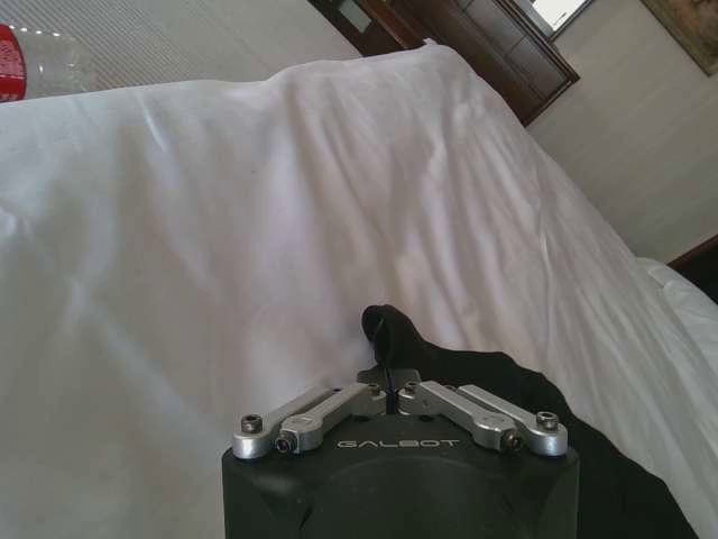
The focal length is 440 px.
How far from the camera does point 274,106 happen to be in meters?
0.337

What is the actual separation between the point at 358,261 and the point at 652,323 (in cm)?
82.7

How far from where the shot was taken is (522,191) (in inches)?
29.17

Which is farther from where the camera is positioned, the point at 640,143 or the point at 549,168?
the point at 640,143

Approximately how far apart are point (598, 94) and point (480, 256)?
3145 millimetres

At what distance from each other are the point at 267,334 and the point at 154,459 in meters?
0.074

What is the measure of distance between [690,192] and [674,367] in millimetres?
2989

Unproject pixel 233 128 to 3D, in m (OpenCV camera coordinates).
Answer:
(-0.080, -0.092, 0.277)

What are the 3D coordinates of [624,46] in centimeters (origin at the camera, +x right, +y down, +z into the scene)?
(168.3, -146.4, 280.7)

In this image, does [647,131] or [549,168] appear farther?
[647,131]

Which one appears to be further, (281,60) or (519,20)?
(519,20)

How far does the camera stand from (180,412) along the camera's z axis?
0.511 feet

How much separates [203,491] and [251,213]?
0.142m

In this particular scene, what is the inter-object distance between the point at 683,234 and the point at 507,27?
199.7 cm

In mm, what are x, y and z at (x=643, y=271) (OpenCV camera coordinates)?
(798, -12, 1242)

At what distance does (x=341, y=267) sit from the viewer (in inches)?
10.51

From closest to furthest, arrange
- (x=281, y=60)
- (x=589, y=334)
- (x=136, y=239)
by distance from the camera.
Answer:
1. (x=136, y=239)
2. (x=589, y=334)
3. (x=281, y=60)

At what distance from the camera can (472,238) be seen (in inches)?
18.94

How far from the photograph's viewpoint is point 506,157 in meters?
0.835

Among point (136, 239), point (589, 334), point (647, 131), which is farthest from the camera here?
point (647, 131)

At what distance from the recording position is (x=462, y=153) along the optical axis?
687mm

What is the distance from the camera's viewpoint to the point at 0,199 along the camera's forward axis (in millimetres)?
149

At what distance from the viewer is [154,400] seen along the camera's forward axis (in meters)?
0.151
